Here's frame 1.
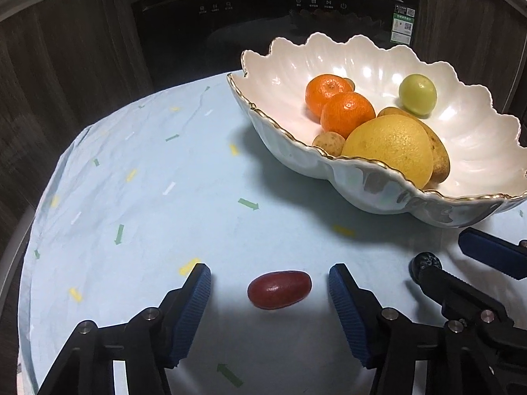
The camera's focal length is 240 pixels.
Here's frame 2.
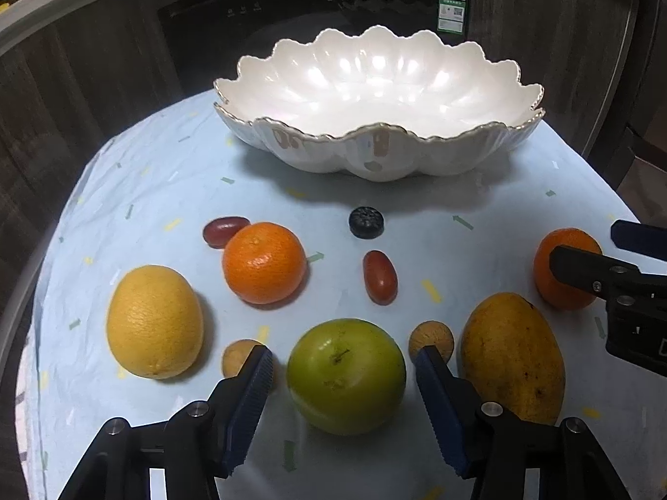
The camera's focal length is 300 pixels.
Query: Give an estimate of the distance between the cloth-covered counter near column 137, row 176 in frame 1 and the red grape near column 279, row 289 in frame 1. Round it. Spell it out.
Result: Six inches.
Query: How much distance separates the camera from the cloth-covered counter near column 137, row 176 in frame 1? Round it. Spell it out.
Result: Seven inches.
